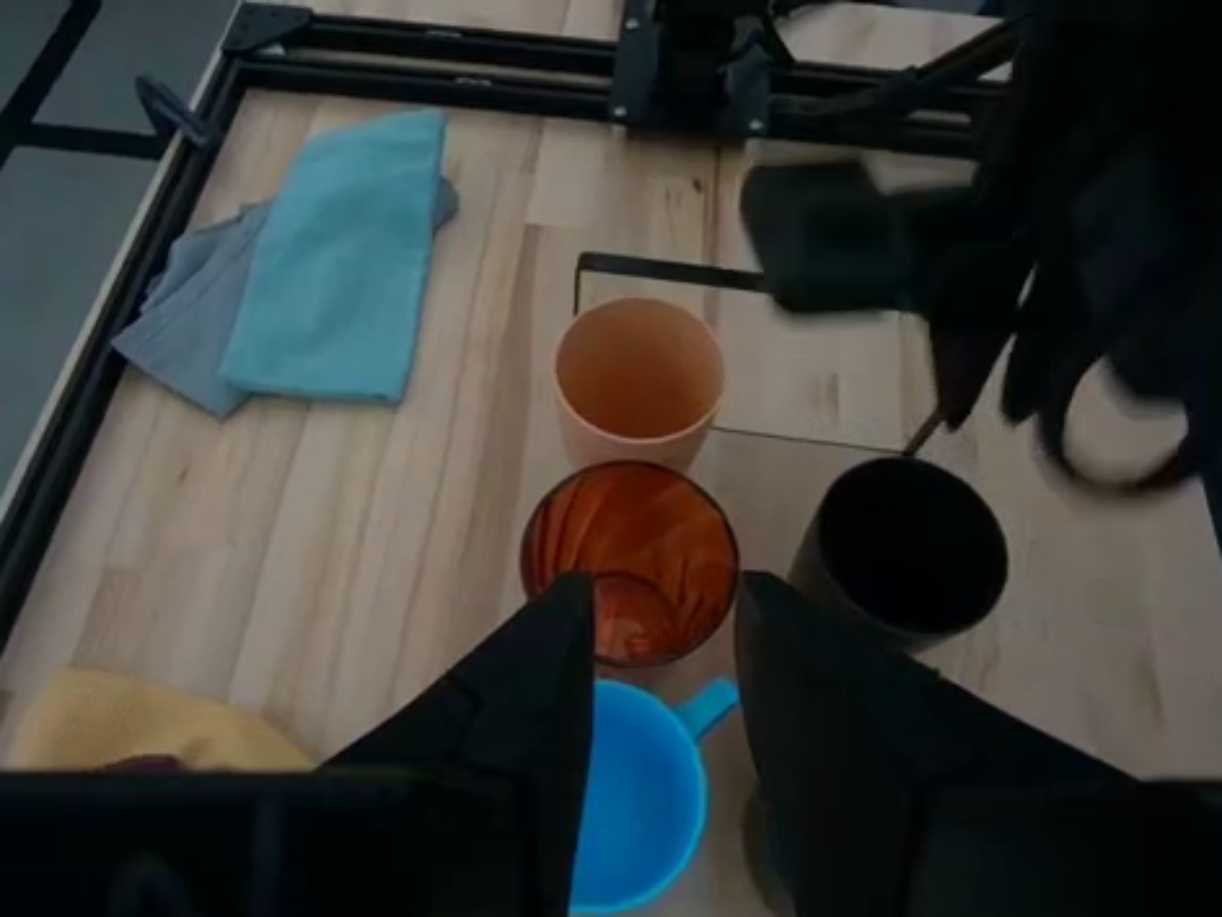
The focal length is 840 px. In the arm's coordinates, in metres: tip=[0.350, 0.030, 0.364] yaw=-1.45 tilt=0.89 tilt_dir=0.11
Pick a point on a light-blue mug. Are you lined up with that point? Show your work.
Light-blue mug: at (635, 793)
Where the gripper would land, going straight down: (610, 887)
Offset right in the picture ≈ 0.008 m
Offset up in the picture ≈ 0.027 m
Picture right, in the arm's axes = (cos(yaw), sin(yaw)) = (cos(-1.45), sin(-1.45)) = (0.121, -0.993)
Picture up, in the arm's axes = (-sin(yaw), cos(yaw)) = (0.993, 0.121)
Move = offset right × picture right + offset up × picture up = 0.008 × (0.121, -0.993) + 0.027 × (0.993, 0.121) = (0.028, -0.005) m
Goal = tip + move = (0.350, 0.030) + (0.028, -0.005) = (0.378, 0.025) m
Length of the move = √(0.028² + (-0.005)²) = 0.028 m
Lined up (within 0.02 m)? 0.028 ≥ 0.02, so no
